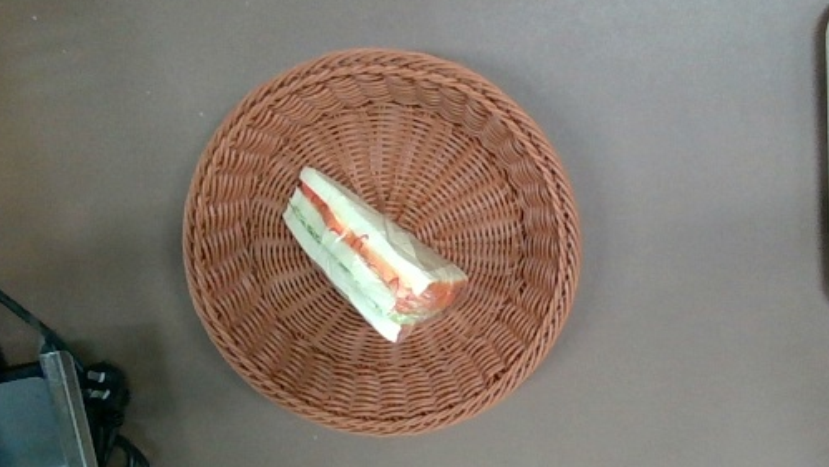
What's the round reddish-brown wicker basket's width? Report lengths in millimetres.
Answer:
291
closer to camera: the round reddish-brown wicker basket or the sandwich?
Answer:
sandwich
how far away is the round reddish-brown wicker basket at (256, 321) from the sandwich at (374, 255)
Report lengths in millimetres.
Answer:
150
